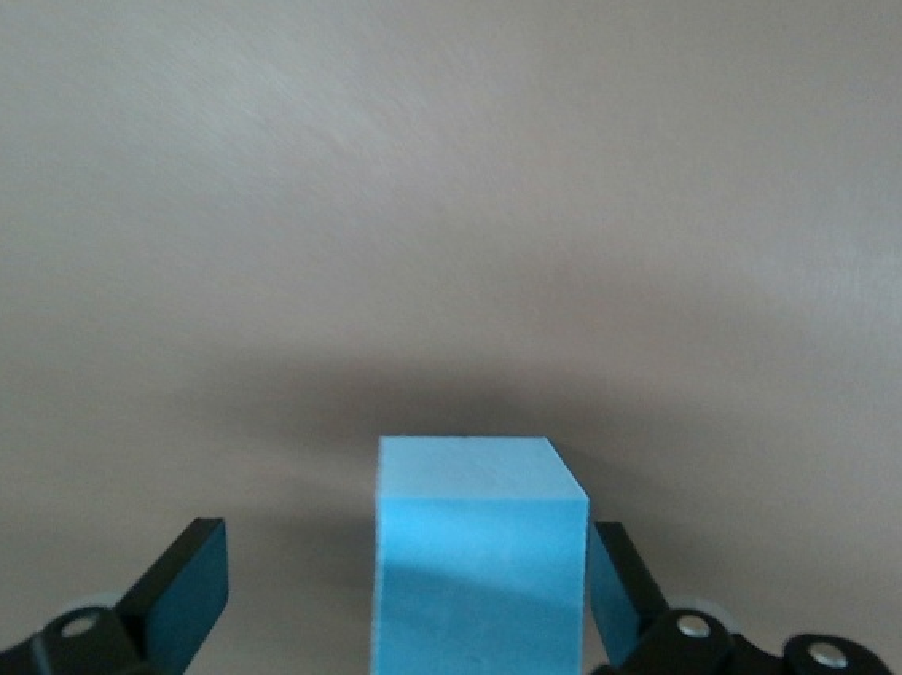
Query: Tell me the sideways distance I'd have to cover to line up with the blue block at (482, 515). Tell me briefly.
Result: About 1.9 centimeters to the right, I think.
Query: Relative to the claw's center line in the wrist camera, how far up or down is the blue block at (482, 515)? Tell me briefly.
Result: The blue block at (482, 515) is 0.4 centimeters up.
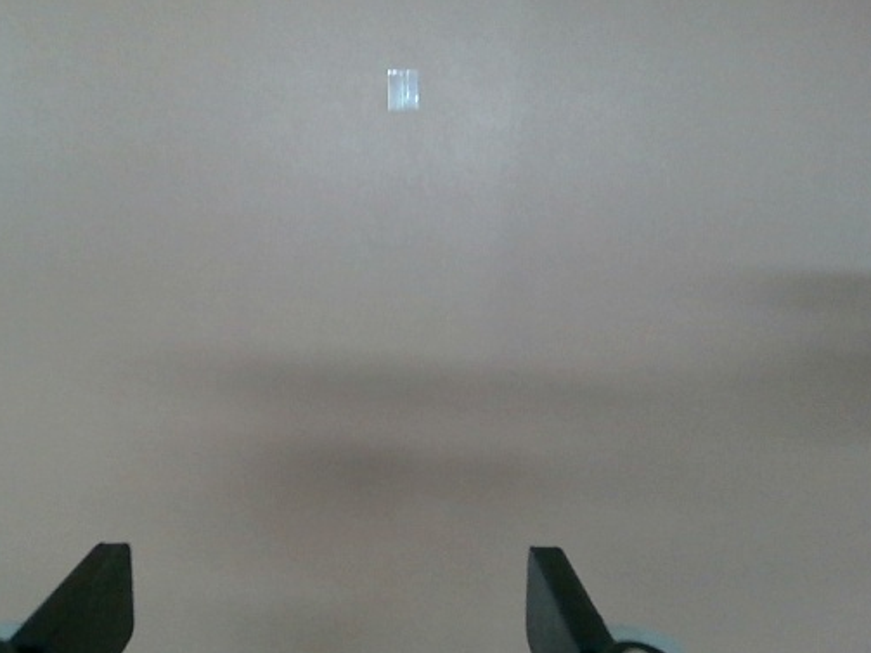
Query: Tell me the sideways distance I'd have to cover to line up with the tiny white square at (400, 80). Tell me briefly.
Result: About 3.1 centimeters to the right, I think.
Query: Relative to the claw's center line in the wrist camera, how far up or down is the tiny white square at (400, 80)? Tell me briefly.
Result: The tiny white square at (400, 80) is 20.7 centimeters up.
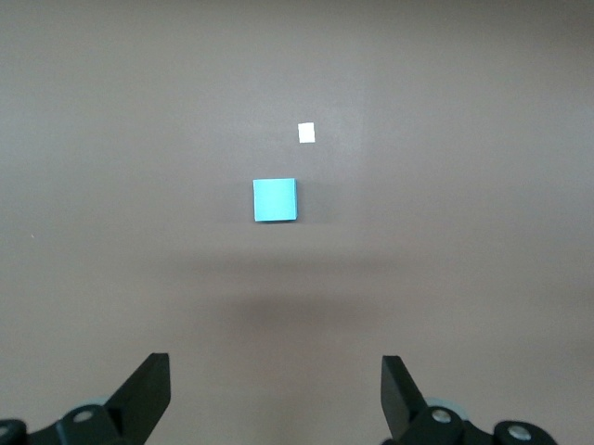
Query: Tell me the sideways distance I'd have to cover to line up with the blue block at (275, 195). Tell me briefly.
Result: About 2.6 centimeters to the left, I think.
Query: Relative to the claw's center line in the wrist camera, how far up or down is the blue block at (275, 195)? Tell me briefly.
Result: The blue block at (275, 195) is 7.6 centimeters up.
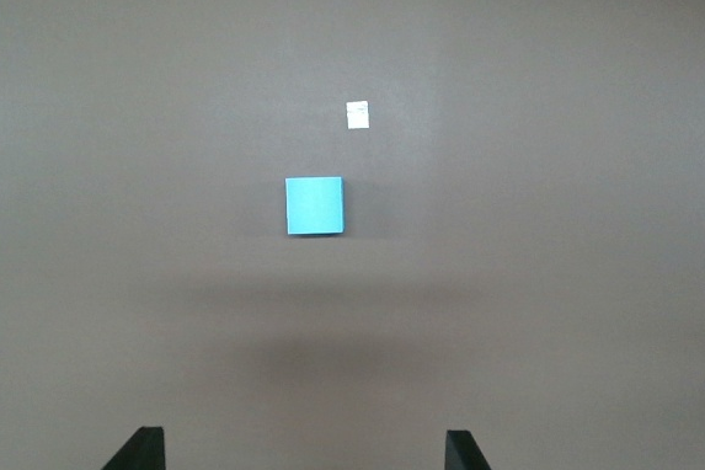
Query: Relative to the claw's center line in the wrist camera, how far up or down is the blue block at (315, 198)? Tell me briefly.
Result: The blue block at (315, 198) is 9.6 centimeters up.
